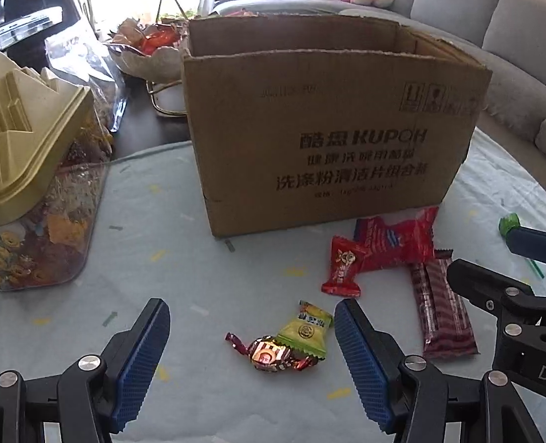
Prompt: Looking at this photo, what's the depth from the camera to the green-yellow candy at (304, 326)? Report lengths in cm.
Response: About 17.7 cm.

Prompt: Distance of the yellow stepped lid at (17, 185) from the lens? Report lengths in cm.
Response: About 14.9 cm.

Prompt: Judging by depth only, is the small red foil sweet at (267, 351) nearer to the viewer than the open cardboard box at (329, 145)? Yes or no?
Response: Yes.

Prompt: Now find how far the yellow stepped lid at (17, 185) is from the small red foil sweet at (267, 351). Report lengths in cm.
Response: About 19.6 cm.

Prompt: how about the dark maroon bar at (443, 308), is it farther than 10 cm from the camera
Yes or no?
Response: Yes.

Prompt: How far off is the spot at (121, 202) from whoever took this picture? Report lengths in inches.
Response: About 11.2 in.

